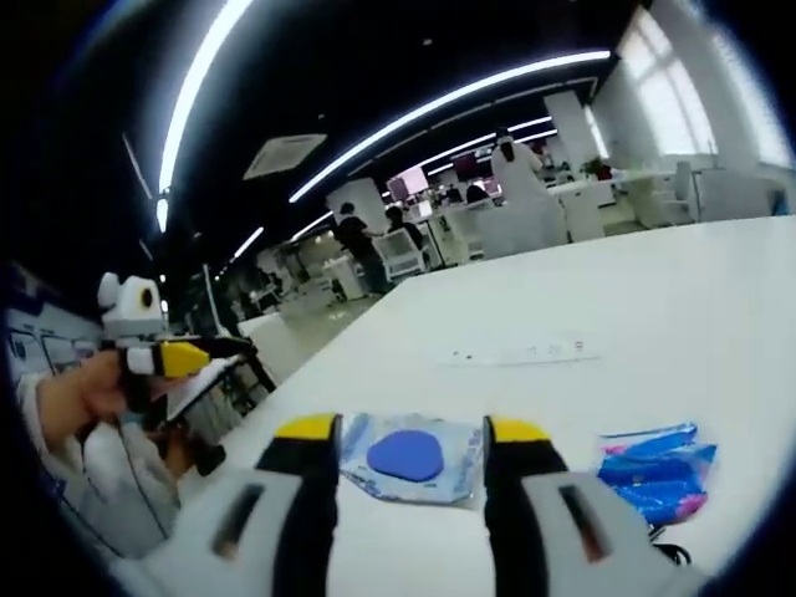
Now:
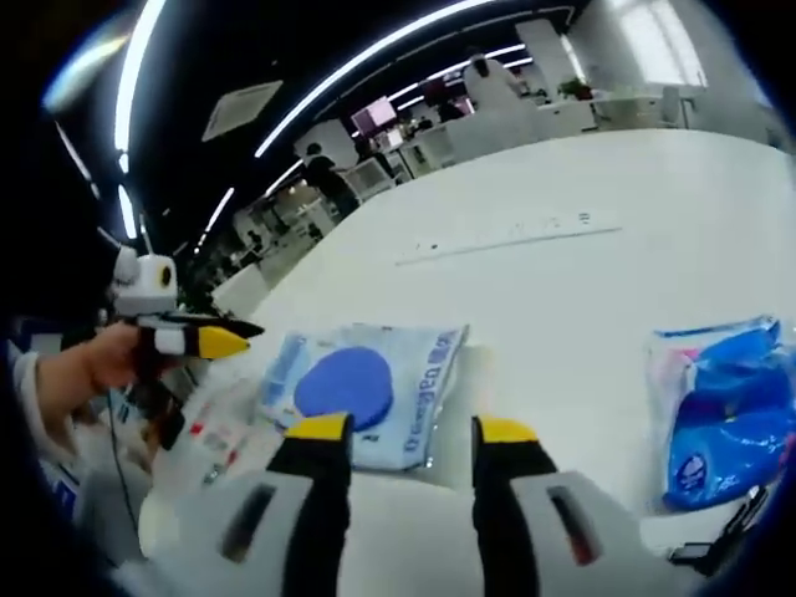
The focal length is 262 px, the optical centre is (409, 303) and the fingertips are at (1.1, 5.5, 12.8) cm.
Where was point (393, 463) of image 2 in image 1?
[446, 498]
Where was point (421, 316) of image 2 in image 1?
[459, 412]
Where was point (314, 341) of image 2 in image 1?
[380, 420]
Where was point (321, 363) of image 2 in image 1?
[388, 437]
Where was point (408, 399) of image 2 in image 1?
[455, 465]
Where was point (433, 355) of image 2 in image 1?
[471, 440]
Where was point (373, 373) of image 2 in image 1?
[429, 448]
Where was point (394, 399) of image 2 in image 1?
[445, 464]
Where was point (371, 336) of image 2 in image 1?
[426, 424]
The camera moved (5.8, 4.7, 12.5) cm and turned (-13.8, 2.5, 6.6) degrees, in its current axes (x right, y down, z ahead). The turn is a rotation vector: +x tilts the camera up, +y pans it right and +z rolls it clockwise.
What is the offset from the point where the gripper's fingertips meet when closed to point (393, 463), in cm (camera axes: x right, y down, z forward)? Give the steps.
Same point in image 1: (446, 498)
Lens distortion: too large to triangulate
Depth by eye ≈ 13.3 cm
Right of the camera ≈ -0.9 cm
Down from the camera ≈ 9.4 cm
Offset = (right, down, depth) − fingertips = (-0.9, 9.4, 13.3) − (1.1, 5.5, 12.8) = (-2.0, 3.9, 0.5) cm
Between the fingers? no
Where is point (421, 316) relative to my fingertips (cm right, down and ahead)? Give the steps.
Same point in image 1: (459, 412)
Lens distortion: too large to triangulate
Depth by eye ≈ 24.7 cm
Right of the camera = (x − centre x) × depth ÷ focal length = (421 − 409) × 24.7 ÷ 262 = 1.1 cm
Down from the camera = (y − centre y) × depth ÷ focal length = (316 − 303) × 24.7 ÷ 262 = 1.2 cm
Offset = (right, down, depth) − fingertips = (1.1, 1.2, 24.7) − (1.1, 5.5, 12.8) = (0.0, -4.3, 11.9) cm
Between the fingers? no
